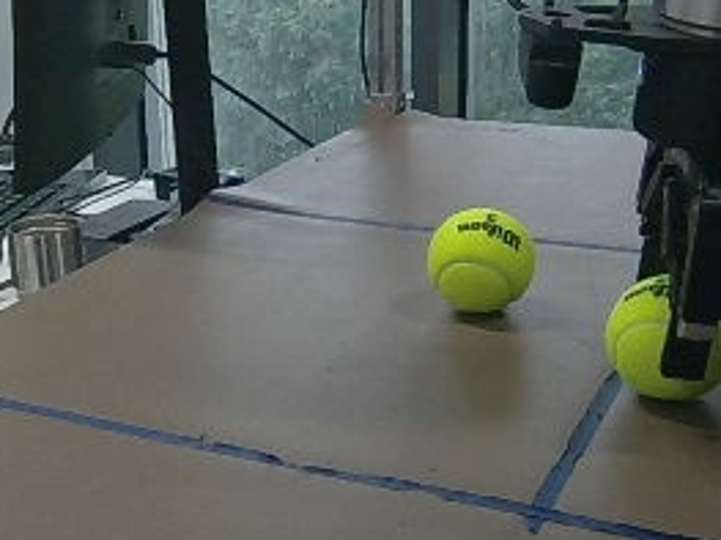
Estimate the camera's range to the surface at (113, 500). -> 59.6 centimetres
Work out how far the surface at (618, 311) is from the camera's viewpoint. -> 69.7 centimetres
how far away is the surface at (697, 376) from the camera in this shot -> 66.5 centimetres
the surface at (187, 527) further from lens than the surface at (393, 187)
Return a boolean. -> False
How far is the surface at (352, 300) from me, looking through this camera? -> 86.0 centimetres
